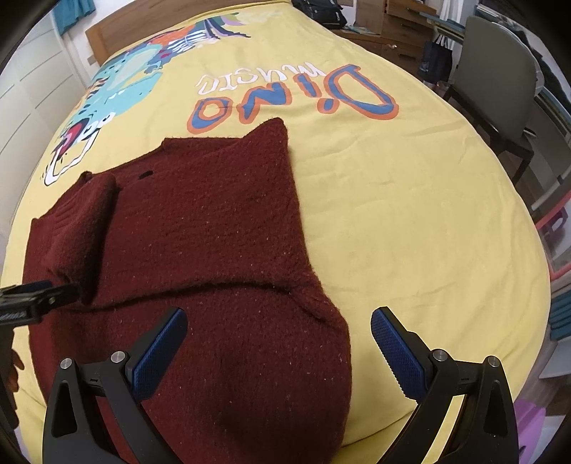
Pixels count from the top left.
checking depth order, pixel (237, 268) or the sheet at (410, 213) nearer the camera?
[1] pixel (237, 268)
[2] the sheet at (410, 213)
1
checking depth order, pixel (211, 67) or the sweater at (200, 228) nearer the camera?
[1] the sweater at (200, 228)
[2] pixel (211, 67)
1
checking depth order, pixel (270, 185) or pixel (235, 66) nearer the camera?
[1] pixel (235, 66)
[2] pixel (270, 185)
2
checking depth order, pixel (119, 96) or pixel (293, 306) nearer the camera?
[1] pixel (293, 306)
[2] pixel (119, 96)
1
What distance separates pixel (362, 318) from the camera?
[1] 170 mm
[2] 277 mm
1
